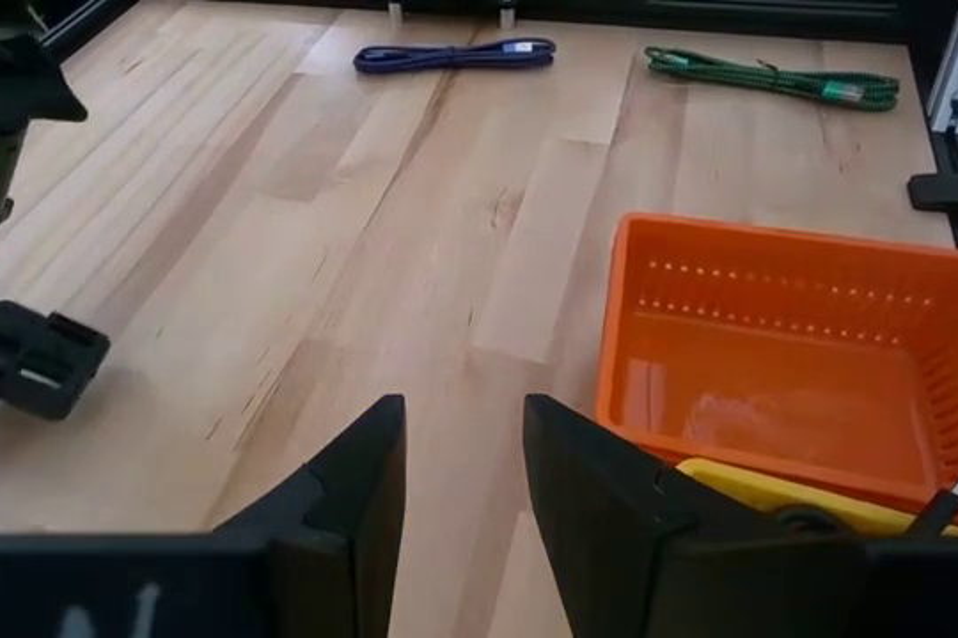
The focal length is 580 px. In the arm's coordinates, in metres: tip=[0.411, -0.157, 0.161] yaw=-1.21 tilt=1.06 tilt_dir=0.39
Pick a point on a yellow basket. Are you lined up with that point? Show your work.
Yellow basket: pixel (760, 490)
Spot straight below the gripper: (461, 630)
Offset right in the image ≈ 0.097 m
Offset up in the image ≈ 0.022 m
Image right, in the arm's axes = (cos(yaw), sin(yaw)) = (cos(-1.21), sin(-1.21)) = (0.353, -0.936)
Image up, in the arm's axes = (-sin(yaw), cos(yaw)) = (0.936, 0.353)
Move = offset right * image right + offset up * image up = 0.097 * (0.353, -0.936) + 0.022 * (0.936, 0.353) = (0.055, -0.083) m
Goal = tip + move = (0.411, -0.157) + (0.055, -0.083) = (0.466, -0.240) m
Length of the move = sqrt(0.055^2 + (-0.083)^2) = 0.100 m
Lined up (within 0.02 m)? 0.100 >= 0.02, so no
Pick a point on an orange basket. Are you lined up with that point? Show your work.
Orange basket: pixel (792, 344)
Spot straight below the gripper: (461, 630)
Offset right in the image ≈ 0.171 m
Offset up in the image ≈ 0.121 m
Image right, in the arm's axes = (cos(yaw), sin(yaw)) = (cos(-1.21), sin(-1.21)) = (0.353, -0.936)
Image up, in the arm's axes = (-sin(yaw), cos(yaw)) = (0.936, 0.353)
Move = offset right * image right + offset up * image up = 0.171 * (0.353, -0.936) + 0.121 * (0.936, 0.353) = (0.174, -0.117) m
Goal = tip + move = (0.411, -0.157) + (0.174, -0.117) = (0.585, -0.274) m
Length of the move = sqrt(0.174^2 + (-0.117)^2) = 0.210 m
Lined up (within 0.02 m)? 0.210 >= 0.02, so no
